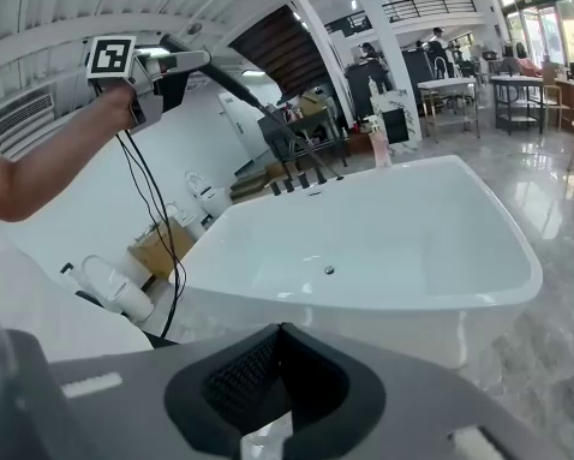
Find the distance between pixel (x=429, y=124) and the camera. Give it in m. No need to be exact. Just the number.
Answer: 2.1
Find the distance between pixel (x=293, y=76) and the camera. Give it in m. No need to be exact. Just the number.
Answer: 3.5
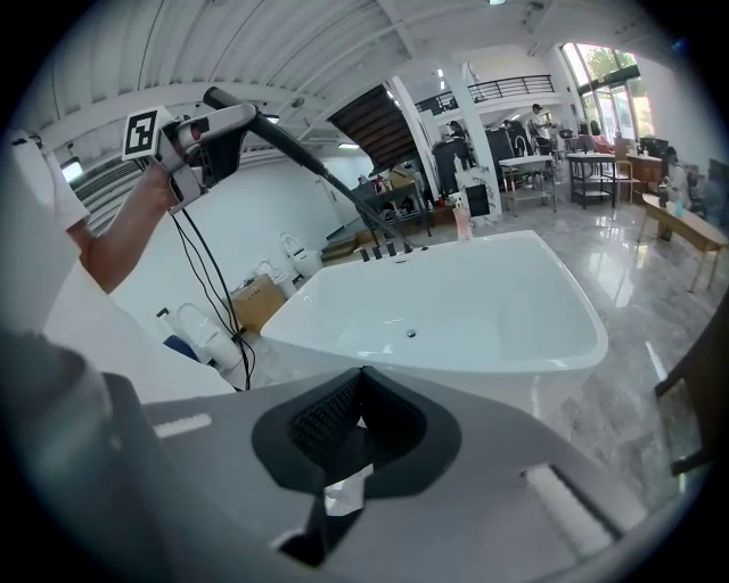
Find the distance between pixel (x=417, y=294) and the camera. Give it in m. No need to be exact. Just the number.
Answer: 1.0
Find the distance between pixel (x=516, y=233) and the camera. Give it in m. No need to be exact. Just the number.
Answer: 0.7
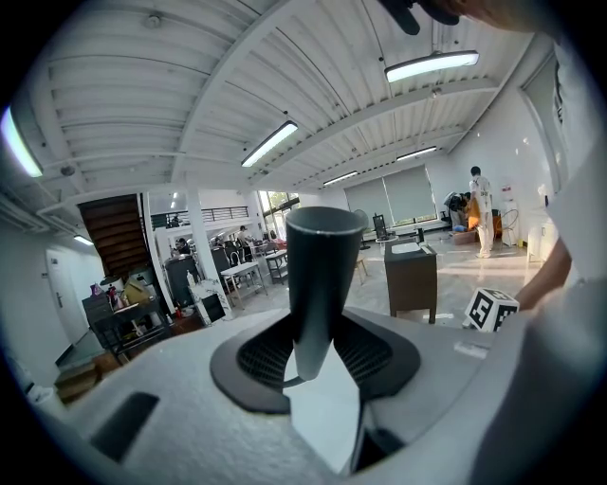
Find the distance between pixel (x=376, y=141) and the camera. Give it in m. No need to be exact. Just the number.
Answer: 2.8
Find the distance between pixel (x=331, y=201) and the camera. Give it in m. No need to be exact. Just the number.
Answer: 5.6
